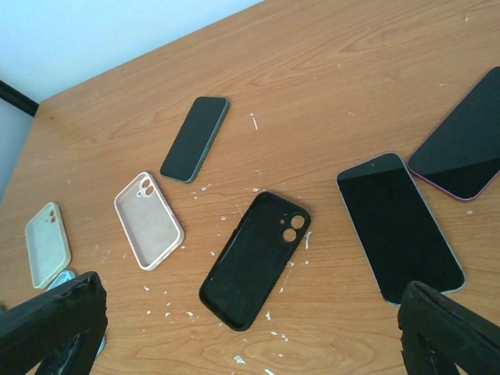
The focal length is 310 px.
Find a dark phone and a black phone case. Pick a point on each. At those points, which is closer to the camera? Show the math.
Dark phone: at (401, 238), depth ≈ 29.0 cm
Black phone case: at (244, 275), depth ≈ 34.7 cm
Compare the depths: 29.0 < 34.7
Closer to the camera: dark phone
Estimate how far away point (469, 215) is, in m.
0.281
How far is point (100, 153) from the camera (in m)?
0.579
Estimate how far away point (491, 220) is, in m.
0.272
